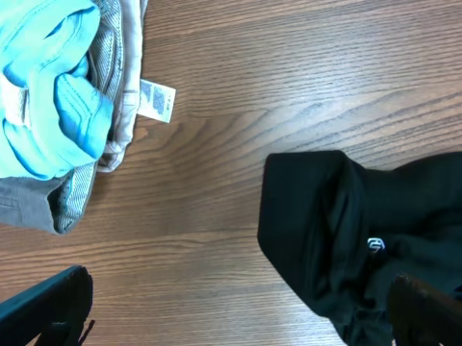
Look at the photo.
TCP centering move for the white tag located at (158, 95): Left: 9 cm, then up: 0 cm.
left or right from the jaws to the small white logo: Right.
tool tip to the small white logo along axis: 14 cm.
